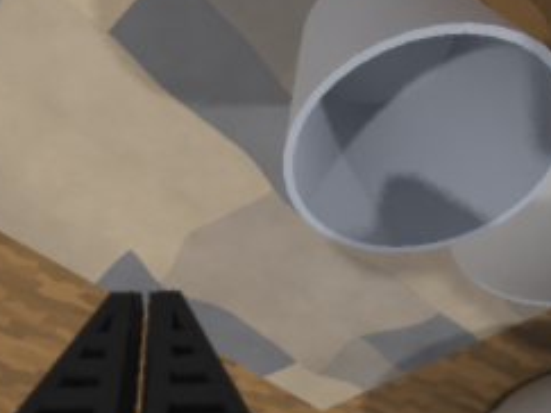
| depth at the cup at pixel column 420, row 112 | 10.5 inches |
| line length the surface at column 239, row 57 to the surface at column 452, row 325 | 9.4 inches |
| the surface at column 227, row 37 range from camera | 10.0 inches |
| spatial distance the cup at pixel column 420, row 112 to the surface at column 345, row 248 | 4.1 inches |
| range to the surface at column 334, row 407 | 18.7 inches |
| more remote of the surface at column 452, row 325 and the surface at column 345, row 248 | the surface at column 452, row 325 |
| camera range to the surface at column 239, row 57 | 10.2 inches |
| lens-to-surface at column 71, row 189 distance | 11.9 inches |
